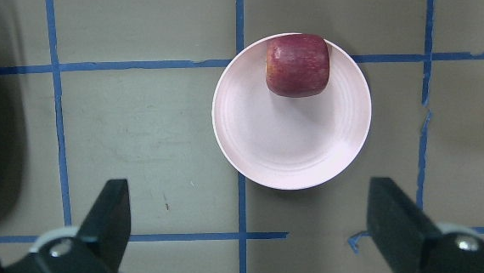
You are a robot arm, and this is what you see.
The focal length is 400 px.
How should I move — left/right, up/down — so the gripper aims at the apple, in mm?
69 millimetres to the right / 20 millimetres up

